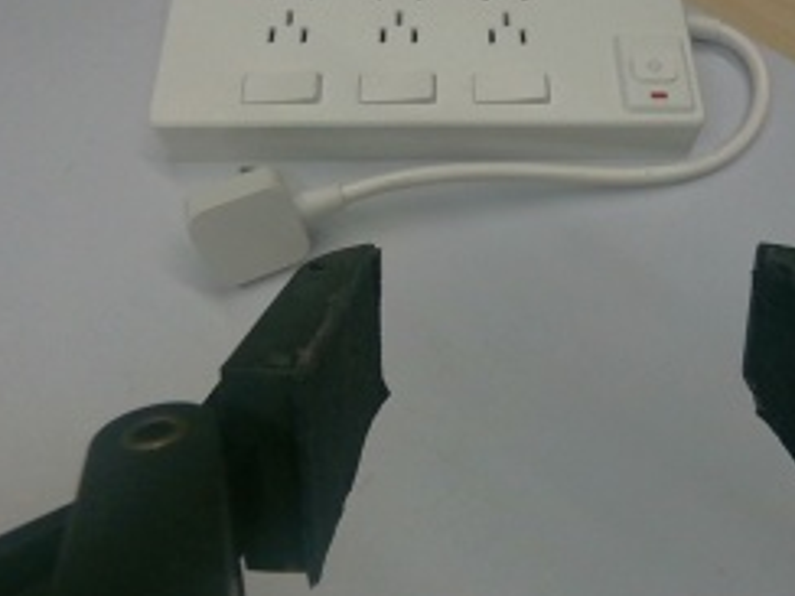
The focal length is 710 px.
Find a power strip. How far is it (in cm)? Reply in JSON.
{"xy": [340, 56], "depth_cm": 27.9}
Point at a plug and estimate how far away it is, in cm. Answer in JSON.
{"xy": [245, 223], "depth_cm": 24.2}
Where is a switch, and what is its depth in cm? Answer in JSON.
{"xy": [288, 86], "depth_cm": 27.0}
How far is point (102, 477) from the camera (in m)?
0.062
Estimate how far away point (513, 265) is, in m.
0.272
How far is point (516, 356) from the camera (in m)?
0.257
